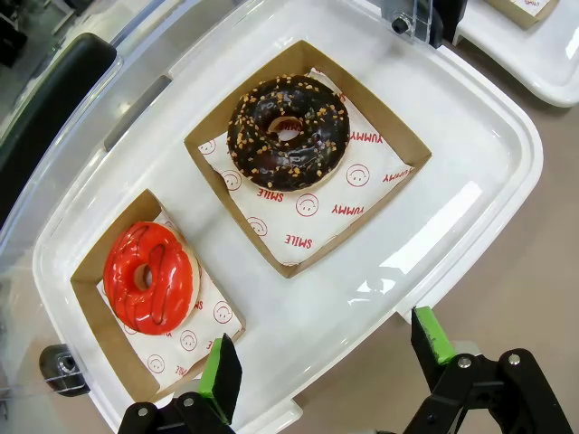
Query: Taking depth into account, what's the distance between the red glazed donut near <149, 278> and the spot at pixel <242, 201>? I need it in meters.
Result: 0.101 m
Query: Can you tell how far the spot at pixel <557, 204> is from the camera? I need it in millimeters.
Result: 209 mm
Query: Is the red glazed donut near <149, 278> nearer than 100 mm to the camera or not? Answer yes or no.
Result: no
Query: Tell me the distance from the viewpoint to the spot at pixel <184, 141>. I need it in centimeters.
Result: 25.4 cm
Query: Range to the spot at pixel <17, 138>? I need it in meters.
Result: 0.073 m
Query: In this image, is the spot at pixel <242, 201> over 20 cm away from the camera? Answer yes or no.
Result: yes
